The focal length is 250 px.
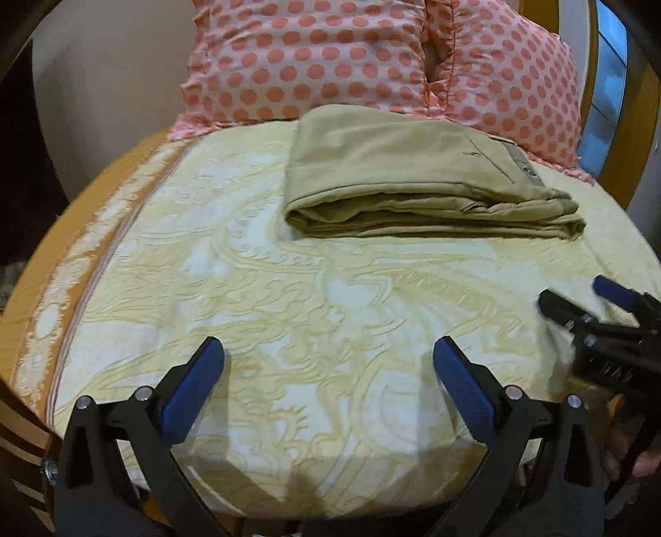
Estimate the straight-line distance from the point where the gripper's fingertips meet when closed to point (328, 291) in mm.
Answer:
25

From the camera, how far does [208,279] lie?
14.4 cm

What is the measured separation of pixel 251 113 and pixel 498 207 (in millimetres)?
398

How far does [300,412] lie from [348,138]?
0.24 meters

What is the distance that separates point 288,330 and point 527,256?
194 mm

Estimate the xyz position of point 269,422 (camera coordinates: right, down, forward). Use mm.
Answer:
(-26, 67, 95)

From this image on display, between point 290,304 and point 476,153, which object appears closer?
point 290,304

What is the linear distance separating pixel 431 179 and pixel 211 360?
17.2 centimetres

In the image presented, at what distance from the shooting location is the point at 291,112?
0.36 m

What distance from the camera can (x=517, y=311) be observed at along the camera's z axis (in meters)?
0.13

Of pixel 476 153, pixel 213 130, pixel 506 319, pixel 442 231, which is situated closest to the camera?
pixel 506 319

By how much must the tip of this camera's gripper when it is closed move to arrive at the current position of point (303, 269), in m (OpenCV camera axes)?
(-0.015, -0.035, 0.020)

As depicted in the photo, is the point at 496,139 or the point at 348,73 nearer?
the point at 496,139

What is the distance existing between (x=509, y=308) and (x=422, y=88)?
43.0 cm

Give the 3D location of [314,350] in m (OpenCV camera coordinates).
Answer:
(-0.007, 0.038, 0.118)

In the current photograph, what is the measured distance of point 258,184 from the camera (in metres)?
0.22

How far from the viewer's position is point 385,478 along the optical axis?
0.257 feet

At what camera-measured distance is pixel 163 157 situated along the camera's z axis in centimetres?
30.1

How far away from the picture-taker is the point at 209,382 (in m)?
0.09

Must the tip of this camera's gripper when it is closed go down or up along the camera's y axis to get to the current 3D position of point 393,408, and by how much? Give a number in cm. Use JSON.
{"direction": "down", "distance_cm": 2.7}

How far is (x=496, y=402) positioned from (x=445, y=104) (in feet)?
1.71

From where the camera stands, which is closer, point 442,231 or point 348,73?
point 442,231

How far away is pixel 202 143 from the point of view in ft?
1.04

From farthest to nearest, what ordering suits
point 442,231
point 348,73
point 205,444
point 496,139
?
point 348,73 → point 496,139 → point 442,231 → point 205,444

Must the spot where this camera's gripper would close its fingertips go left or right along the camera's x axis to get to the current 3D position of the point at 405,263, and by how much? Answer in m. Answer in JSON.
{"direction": "right", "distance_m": 0.048}

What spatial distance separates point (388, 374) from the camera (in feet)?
0.36

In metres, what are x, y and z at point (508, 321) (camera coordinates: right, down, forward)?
(0.109, 0.031, 0.125)
